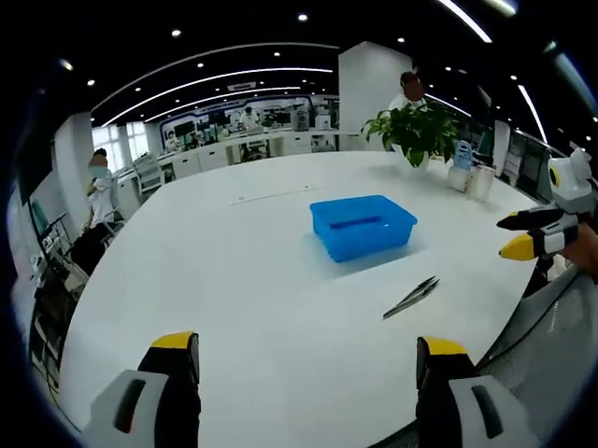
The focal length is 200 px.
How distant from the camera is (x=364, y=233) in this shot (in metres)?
0.290

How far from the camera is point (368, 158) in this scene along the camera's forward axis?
0.963m

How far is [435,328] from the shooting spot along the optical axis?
0.197 meters

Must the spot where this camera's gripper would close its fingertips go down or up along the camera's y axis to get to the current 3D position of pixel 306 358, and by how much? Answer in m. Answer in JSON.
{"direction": "down", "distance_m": 0.069}

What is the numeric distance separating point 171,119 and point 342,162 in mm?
5326

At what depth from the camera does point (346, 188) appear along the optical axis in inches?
22.97

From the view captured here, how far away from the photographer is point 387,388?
0.483ft

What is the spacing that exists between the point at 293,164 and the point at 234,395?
871mm

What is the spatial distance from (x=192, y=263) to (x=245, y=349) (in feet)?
0.674

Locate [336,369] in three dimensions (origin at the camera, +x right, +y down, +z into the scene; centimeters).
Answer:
(2.9, 13.4, 17.4)

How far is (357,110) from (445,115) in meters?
2.686

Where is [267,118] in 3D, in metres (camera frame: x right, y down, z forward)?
(-1.040, -3.096, 4.192)

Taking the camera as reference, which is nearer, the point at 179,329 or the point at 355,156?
the point at 179,329

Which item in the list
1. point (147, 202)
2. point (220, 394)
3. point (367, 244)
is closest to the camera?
point (220, 394)

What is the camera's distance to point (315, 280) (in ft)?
0.927

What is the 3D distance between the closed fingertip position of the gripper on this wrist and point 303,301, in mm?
138

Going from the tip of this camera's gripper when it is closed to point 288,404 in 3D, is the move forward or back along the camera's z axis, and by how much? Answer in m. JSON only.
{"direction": "forward", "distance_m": 0.026}

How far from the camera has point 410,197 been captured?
1.740 ft

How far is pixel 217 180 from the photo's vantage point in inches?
28.75

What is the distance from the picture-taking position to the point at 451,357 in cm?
6.1

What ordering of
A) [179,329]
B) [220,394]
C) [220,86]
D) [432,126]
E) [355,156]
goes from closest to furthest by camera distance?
[220,394], [179,329], [432,126], [355,156], [220,86]

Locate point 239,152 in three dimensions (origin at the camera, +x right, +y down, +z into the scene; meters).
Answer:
(-1.613, -2.057, 4.059)

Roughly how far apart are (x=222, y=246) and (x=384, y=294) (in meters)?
0.297

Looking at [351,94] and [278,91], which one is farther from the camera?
[278,91]

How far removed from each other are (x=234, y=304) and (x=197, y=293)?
0.234 feet

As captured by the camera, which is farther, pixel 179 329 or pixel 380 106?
pixel 380 106

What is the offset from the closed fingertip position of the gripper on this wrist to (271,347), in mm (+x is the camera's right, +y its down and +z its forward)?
(-46, 62, 82)
